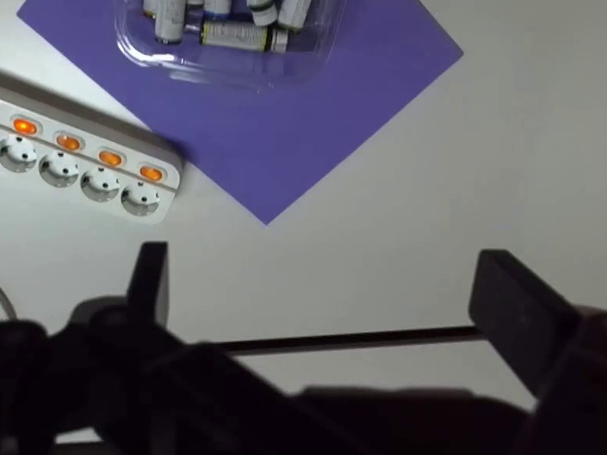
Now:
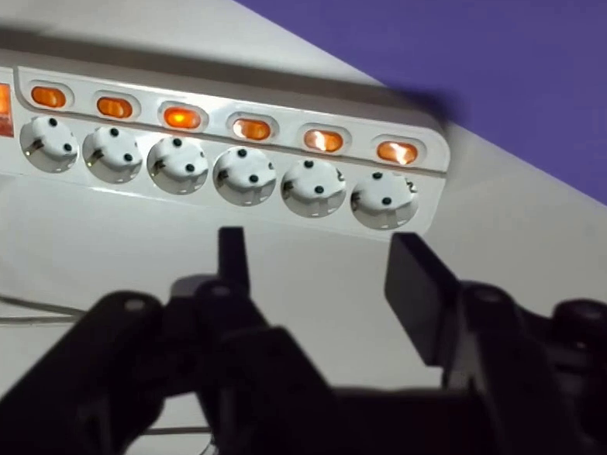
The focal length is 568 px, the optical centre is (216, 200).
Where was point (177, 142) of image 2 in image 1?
[19, 139]
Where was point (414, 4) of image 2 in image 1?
[175, 91]
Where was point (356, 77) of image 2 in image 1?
[138, 123]
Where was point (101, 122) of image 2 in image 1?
out of view
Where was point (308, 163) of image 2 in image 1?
[100, 169]
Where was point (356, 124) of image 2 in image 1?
[131, 153]
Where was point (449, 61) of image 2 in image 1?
[191, 127]
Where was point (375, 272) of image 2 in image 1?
[134, 242]
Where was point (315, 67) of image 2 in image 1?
[115, 111]
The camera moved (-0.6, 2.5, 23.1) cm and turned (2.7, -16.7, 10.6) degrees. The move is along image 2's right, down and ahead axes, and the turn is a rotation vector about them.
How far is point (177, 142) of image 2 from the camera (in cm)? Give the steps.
Match in image 1: (19, 139)
Lens distortion: small
Corrected for the turn = (19, 139) rotated by (-2.7, 16.7, -10.6) degrees = (186, 189)
Shift in y = 189 - 142 = 47 px
Pixels from centre = 189 - 200 = -11 px
Depth = (focal length * move down - pixels from centre * move ahead) / shift = (568 * 2.5 - (-11) * 23.1) / 47 = (1420 - (-254.1)) / 47 = 1674.1 / 47 = 35.6 cm
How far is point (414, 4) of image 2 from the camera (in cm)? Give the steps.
Match in image 1: (175, 91)
Lens distortion: small
Corrected for the turn = (175, 91) rotated by (-2.7, 16.7, -10.6) degrees = (324, 111)
Shift in y = 111 - 4 = 107 px
Pixels from centre = 111 - 200 = -89 px
Depth = (focal length * move down - pixels from centre * move ahead) / shift = (568 * 2.5 - (-89) * 23.1) / 107 = (1420 - (-2055.9)) / 107 = 3475.9 / 107 = 32.5 cm
